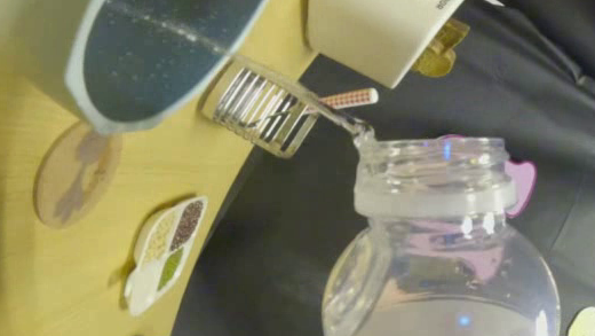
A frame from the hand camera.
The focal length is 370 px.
Which is nearer to the camera, would you say: pixel 274,271 or pixel 458,251?
pixel 458,251
How far back from the lens is the point seen at 383,10 in cm? Just the number.
37.6
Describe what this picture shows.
A tilted view shows a clear wide-mouthed bottle beside a blue-gray container, with a divided dish, a striped metal holder and a white boxy object in the background.
Need to know the nearer one: pixel 517,126 or pixel 438,216.
pixel 438,216
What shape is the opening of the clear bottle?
The opening of the clear bottle is round.
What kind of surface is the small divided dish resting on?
It is resting on a light yellowish-brown, wood-like surface.
Pixel 312,276 is how far from the camera in cm? Just the number.
73.5
